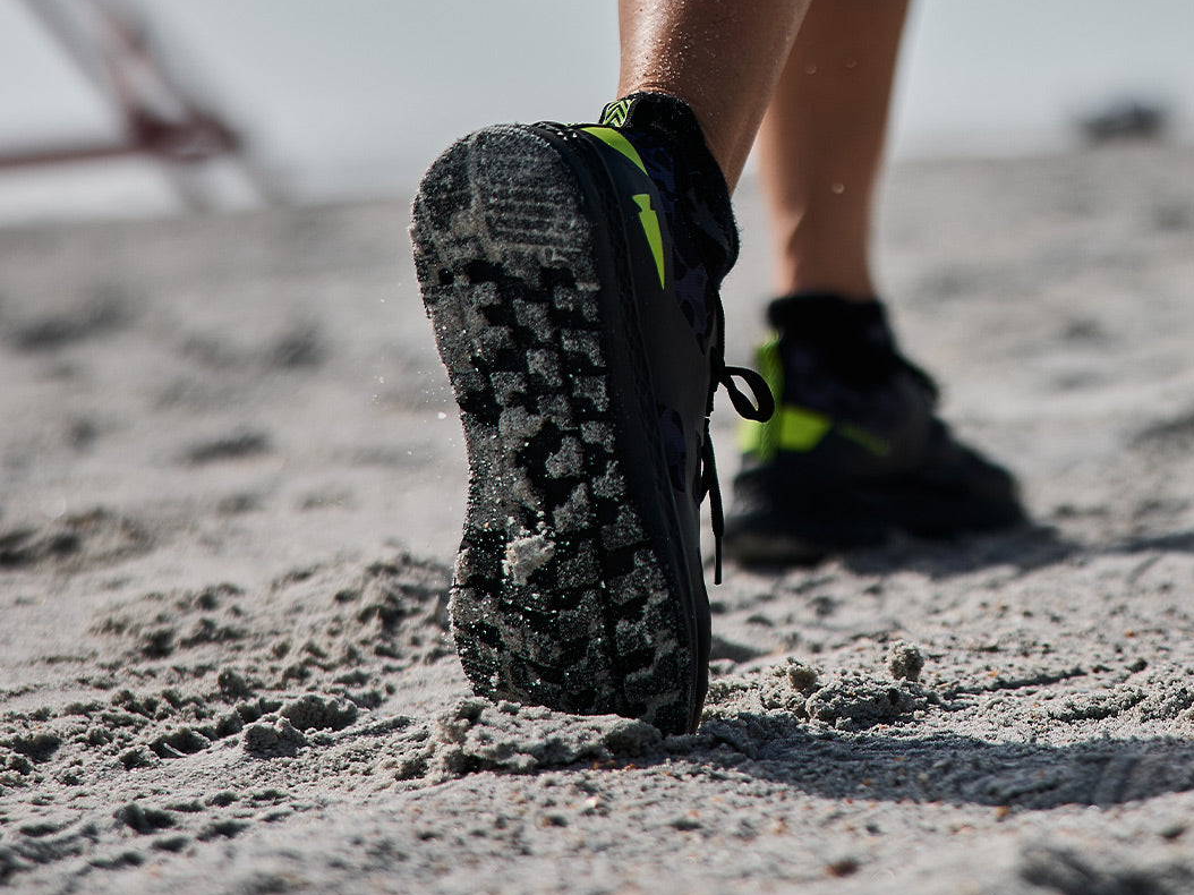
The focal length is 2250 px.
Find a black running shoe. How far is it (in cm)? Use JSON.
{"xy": [586, 398], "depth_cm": 95.6}
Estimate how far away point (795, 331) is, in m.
1.389
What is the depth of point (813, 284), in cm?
138.6
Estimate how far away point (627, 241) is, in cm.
95.2
